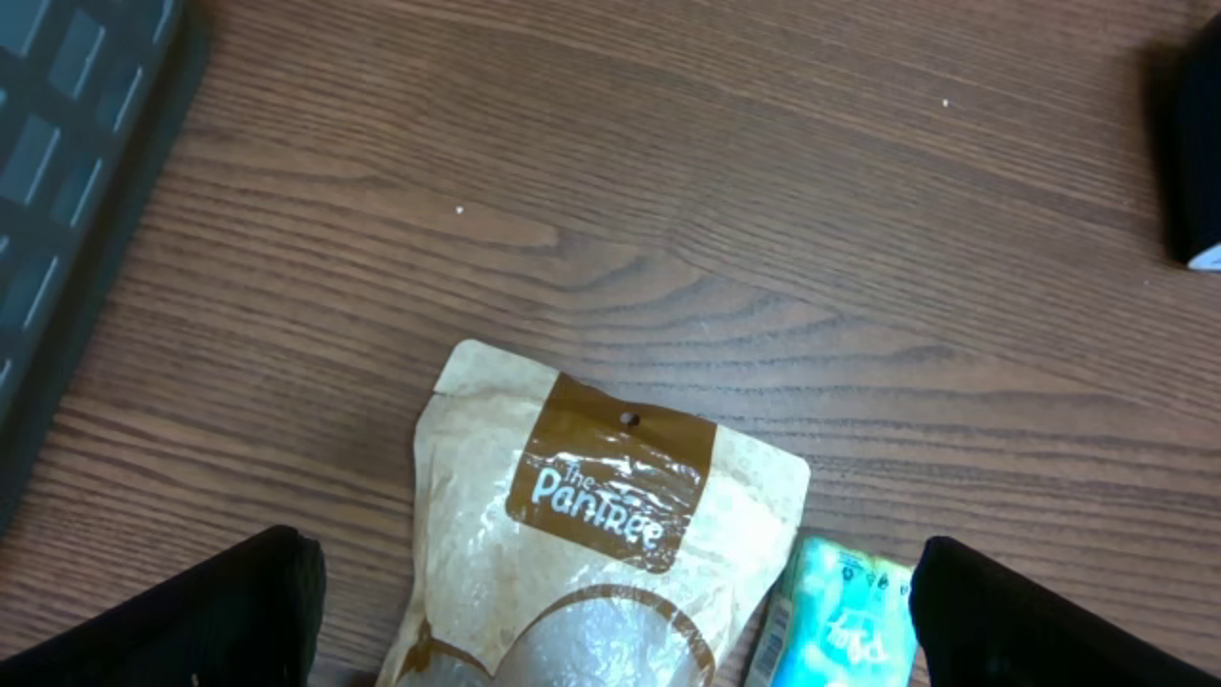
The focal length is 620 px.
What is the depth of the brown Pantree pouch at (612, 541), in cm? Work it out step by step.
True span ≈ 14.2 cm
Opposite edges: (415, 512), (783, 567)
Span in the image = √((783 − 415)² + (567 − 512)²) = 372 px
Distance = focal length × true span ÷ span in the image = 620 × 14.2 ÷ 372 = 23.7 cm
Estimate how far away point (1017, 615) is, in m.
0.07
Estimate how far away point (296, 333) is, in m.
0.25
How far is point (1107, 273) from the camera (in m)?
0.30
